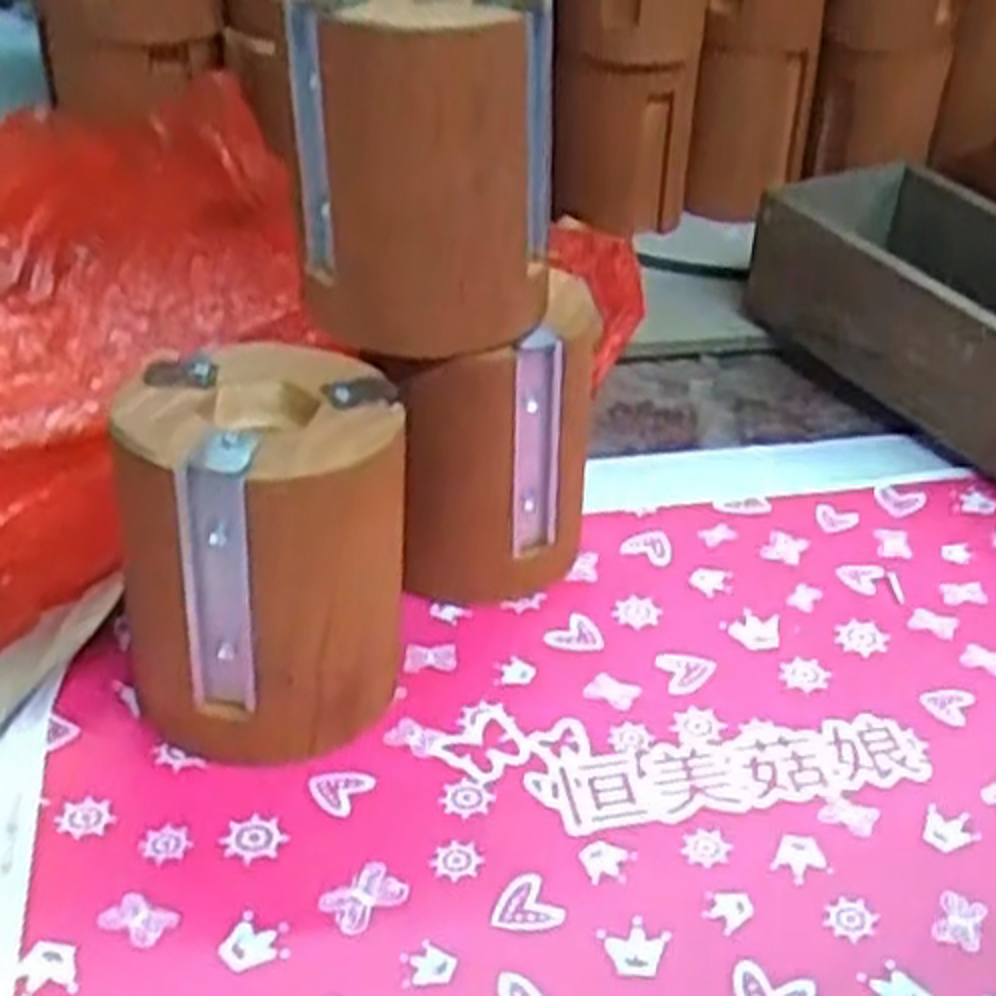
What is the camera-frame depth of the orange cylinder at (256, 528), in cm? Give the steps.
Edges: (256, 343), (256, 764)
Real size across the view ≈ 12.5 cm
Size in the image = 764 − 343 = 421 px
Focal length ≈ 1340 px
Distance = focal length × real size / size in the image = 1340 × 12.5 / 421 = 39.8 cm
